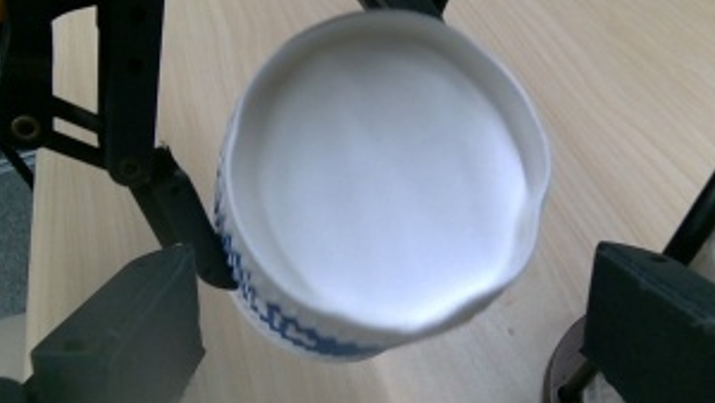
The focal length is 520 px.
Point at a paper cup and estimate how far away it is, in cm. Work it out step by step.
Pixel: (384, 170)
Opposite edges: (326, 23), (430, 335)
Apparent size = sqrt((430 - 326)^2 + (335 - 23)^2) = 329 px
Real size ≈ 6.1 cm
Distance from the camera = focal length * real size / apparent size = 520 * 6.1 / 329 = 9.6 cm
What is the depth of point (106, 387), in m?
0.066
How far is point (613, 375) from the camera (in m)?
0.089
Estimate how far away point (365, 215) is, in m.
0.096
